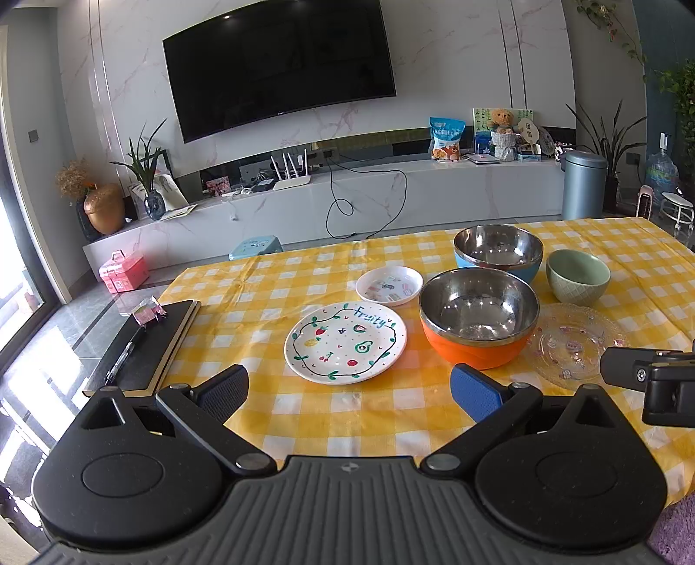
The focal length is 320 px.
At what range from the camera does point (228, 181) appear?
5.816ft

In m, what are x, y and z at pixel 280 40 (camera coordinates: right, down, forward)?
(-0.338, -1.247, 1.241)

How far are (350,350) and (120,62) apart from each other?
2268 millimetres

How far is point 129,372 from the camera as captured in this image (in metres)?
0.35

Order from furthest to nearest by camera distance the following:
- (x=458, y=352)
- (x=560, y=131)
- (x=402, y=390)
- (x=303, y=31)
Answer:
(x=560, y=131), (x=303, y=31), (x=402, y=390), (x=458, y=352)

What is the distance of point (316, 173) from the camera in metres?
1.64

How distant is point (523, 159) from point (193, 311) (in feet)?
5.63

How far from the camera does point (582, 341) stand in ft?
0.99

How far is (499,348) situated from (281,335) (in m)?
0.27

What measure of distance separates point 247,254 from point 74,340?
115.2 cm

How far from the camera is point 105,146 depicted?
5.139ft

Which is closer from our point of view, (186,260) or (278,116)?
(278,116)

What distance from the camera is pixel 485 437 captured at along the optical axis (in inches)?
2.68

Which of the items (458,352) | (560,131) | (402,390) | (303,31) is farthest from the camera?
(560,131)

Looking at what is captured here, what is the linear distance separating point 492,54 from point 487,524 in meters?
1.99

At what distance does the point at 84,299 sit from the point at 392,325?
2284 mm

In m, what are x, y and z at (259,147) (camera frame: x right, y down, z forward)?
(-0.501, -0.803, 1.647)

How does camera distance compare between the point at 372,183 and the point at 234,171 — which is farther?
the point at 234,171

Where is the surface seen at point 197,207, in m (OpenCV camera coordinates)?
(-0.854, -0.471, 1.653)

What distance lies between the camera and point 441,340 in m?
0.28

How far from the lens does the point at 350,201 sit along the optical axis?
1557 mm

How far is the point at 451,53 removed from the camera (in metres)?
1.32

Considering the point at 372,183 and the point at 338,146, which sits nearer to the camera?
the point at 372,183
